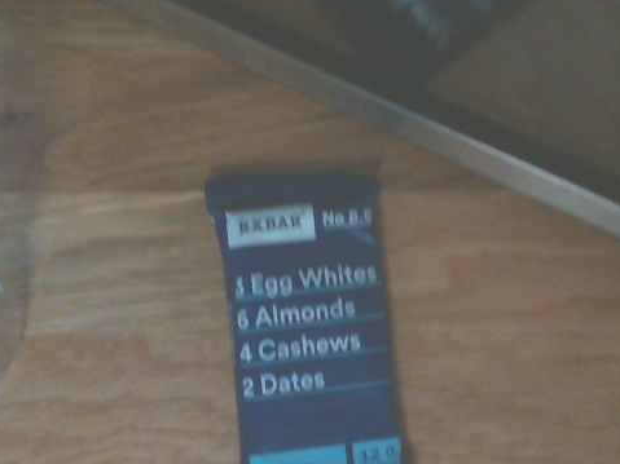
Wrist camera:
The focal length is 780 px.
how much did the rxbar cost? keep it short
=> can't tell, no price is visible
The dark blue snack bar at (312,352) is how far from the camera?
=> 27.3cm
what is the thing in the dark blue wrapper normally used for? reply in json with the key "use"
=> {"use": "eating as a snack"}
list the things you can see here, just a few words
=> a wrapped rxbar, a wood-grain surface, a metal-looking edge, a dark object at the top
